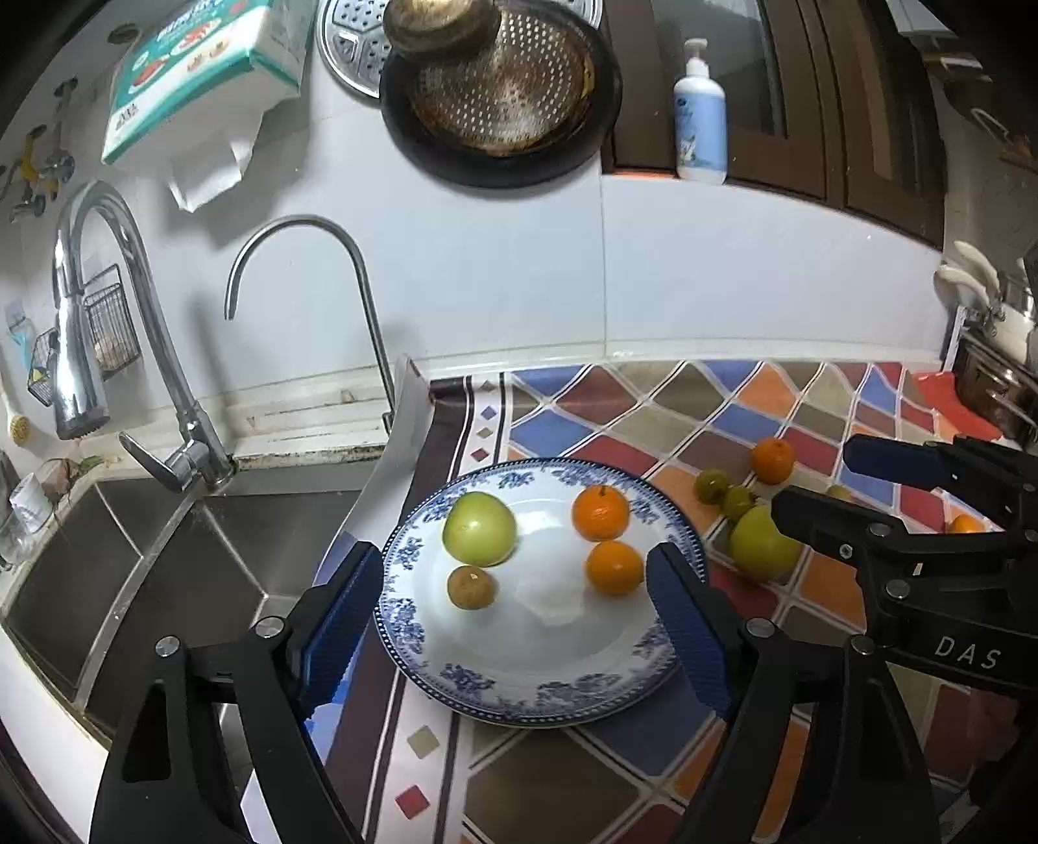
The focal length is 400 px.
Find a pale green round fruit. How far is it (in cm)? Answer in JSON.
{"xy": [481, 526], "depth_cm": 24.3}
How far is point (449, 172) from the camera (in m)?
0.315
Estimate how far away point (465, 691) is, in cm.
18.0
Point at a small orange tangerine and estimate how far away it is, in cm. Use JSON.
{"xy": [600, 508], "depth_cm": 26.0}
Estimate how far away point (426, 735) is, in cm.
16.7
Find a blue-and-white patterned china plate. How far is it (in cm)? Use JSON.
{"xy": [556, 652], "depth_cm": 20.3}
